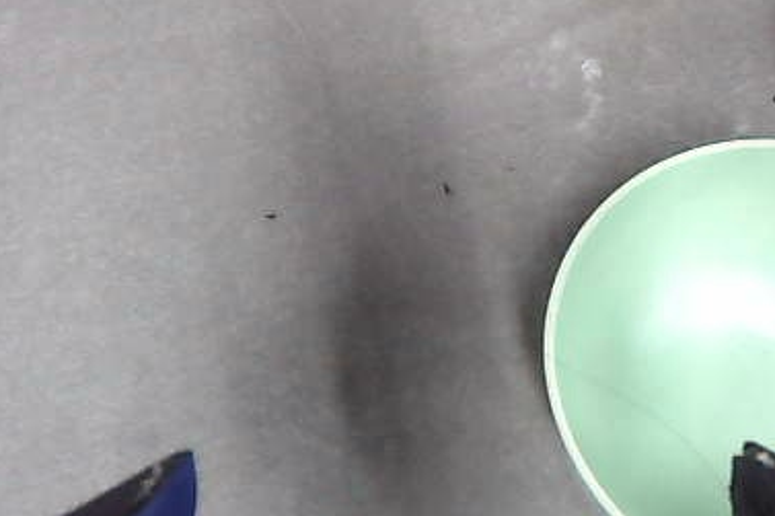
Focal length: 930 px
The fingertips would draw level with the green bowl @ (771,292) after a forward move of 0.216 m.
Measured against the claw, the green bowl lies right.
